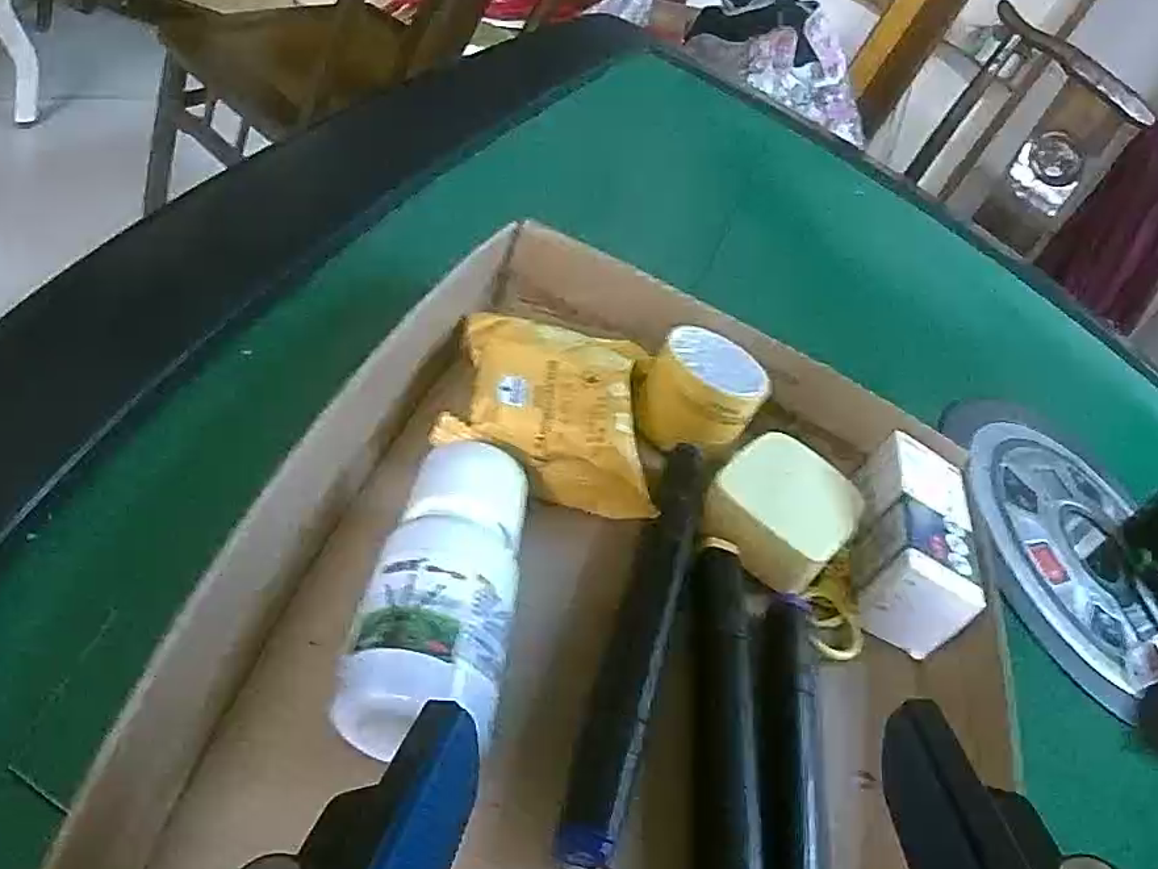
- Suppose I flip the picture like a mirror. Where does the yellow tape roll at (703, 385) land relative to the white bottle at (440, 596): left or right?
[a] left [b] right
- a
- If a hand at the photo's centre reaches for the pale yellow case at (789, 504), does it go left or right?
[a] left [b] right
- b
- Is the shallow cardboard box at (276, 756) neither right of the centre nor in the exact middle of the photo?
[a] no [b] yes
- b
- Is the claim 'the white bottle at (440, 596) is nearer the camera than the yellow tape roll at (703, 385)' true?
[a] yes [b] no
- a
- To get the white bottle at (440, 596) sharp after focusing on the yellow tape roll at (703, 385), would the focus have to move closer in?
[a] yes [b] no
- a
